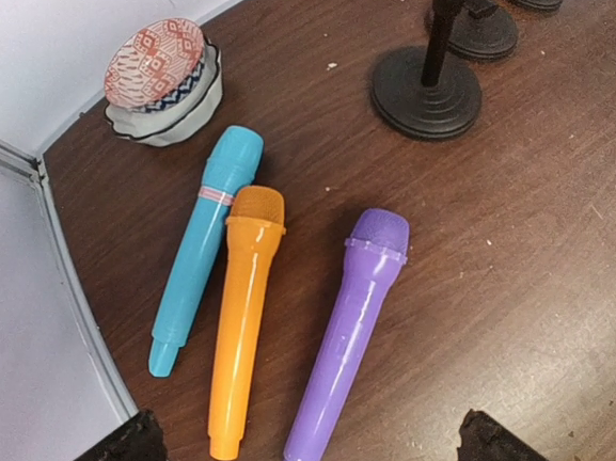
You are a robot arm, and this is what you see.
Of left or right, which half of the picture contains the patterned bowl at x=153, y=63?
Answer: left
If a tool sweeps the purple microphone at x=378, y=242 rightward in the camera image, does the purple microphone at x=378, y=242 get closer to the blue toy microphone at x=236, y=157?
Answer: no
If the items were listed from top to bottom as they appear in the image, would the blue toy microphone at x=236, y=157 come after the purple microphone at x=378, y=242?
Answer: no
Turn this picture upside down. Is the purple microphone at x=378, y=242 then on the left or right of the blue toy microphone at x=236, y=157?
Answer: left
